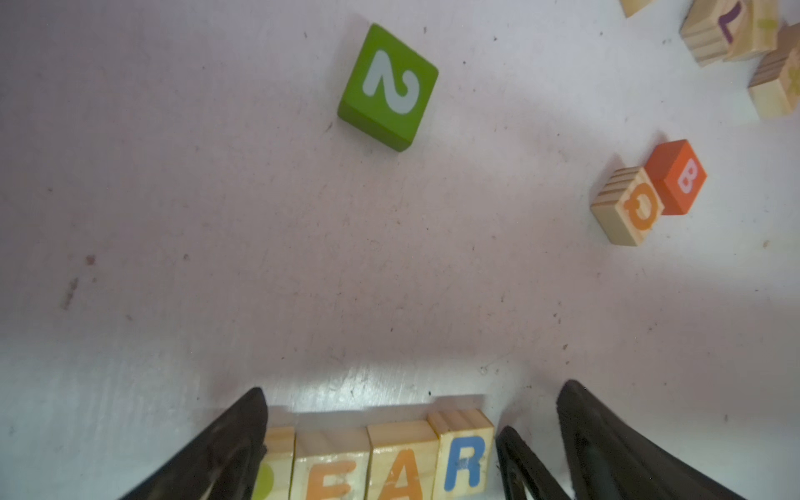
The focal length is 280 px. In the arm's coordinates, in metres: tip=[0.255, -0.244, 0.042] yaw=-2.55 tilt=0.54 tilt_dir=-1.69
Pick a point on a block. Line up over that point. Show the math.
Block: at (400, 441)
Spot straight below the gripper: (375, 363)
Error right in the picture ≈ 0.007 m
Error up in the picture ≈ -0.027 m
Picture right, in the arm's axes = (cos(yaw), sin(yaw)) = (cos(-2.55), sin(-2.55)) = (-0.830, -0.558)
Picture up, in the arm's axes = (-sin(yaw), cos(yaw)) = (0.558, -0.830)
Move = error right · picture right + error up · picture up = 0.007 · (-0.830, -0.558) + (-0.027) · (0.558, -0.830) = (-0.021, 0.019) m
Goal = tip + move = (0.255, -0.244) + (-0.021, 0.019) = (0.234, -0.225) m
Distance to move = √((-0.021)² + 0.019²) = 0.028 m
Lined up before the move (within 0.02 m)? 0.028 ≥ 0.02, so no
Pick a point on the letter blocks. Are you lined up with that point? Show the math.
Letter blocks: at (346, 441)
Spot straight below the gripper: (375, 363)
Error right in the picture ≈ -0.015 m
Error up in the picture ≈ -0.025 m
Picture right, in the arm's axes = (cos(yaw), sin(yaw)) = (cos(-2.55), sin(-2.55)) = (-0.830, -0.558)
Picture up, in the arm's axes = (-sin(yaw), cos(yaw)) = (0.558, -0.830)
Move = error right · picture right + error up · picture up = -0.015 · (-0.830, -0.558) + (-0.025) · (0.558, -0.830) = (-0.002, 0.029) m
Goal = tip + move = (0.255, -0.244) + (-0.002, 0.029) = (0.253, -0.215) m
Distance to move = √((-0.002)² + 0.029²) = 0.029 m
Lined up (within 0.02 m)? 0.029 ≥ 0.02, so no
